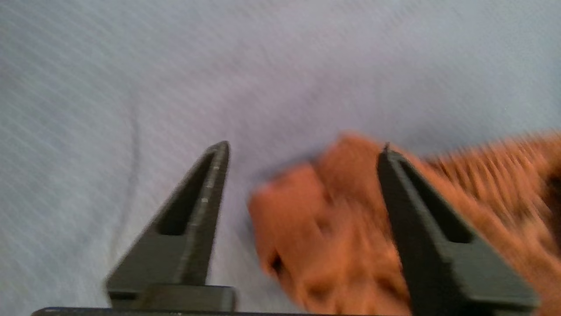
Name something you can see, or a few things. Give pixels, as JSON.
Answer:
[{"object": "brown cloth", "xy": [332, 228]}]

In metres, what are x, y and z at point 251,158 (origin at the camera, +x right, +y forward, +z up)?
(-0.022, 0.210, 0.004)

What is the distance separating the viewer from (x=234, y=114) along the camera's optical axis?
0.695 feet

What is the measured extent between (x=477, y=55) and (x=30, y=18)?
15.35 inches

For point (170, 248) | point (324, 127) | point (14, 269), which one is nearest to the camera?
point (170, 248)

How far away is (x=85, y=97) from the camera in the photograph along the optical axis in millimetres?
185

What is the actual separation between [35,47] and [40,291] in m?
0.15

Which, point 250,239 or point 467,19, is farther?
point 467,19

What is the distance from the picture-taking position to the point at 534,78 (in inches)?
12.53

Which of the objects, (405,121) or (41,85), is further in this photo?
(405,121)

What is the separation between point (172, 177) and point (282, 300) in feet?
0.37

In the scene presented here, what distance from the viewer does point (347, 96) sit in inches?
9.61

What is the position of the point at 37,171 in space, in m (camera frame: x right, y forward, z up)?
(-0.148, 0.172, -0.005)

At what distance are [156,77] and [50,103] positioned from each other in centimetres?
6.6

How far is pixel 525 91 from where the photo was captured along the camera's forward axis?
1.020ft

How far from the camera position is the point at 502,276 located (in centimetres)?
6.5

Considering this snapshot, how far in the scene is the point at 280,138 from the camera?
0.22 meters

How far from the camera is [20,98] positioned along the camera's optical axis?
176 mm
